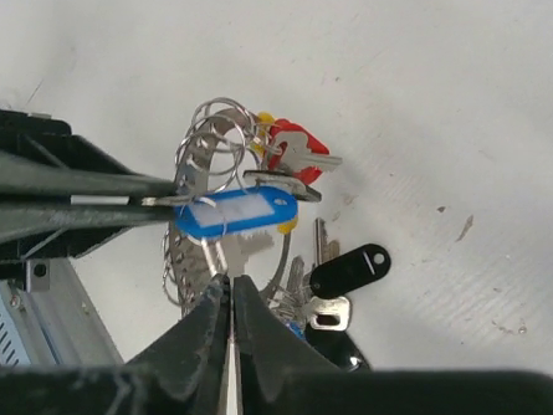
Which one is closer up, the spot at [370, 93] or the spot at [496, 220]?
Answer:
spot at [496, 220]
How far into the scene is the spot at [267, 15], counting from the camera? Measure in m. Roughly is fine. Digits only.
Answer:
0.36
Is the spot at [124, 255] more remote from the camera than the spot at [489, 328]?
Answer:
Yes.
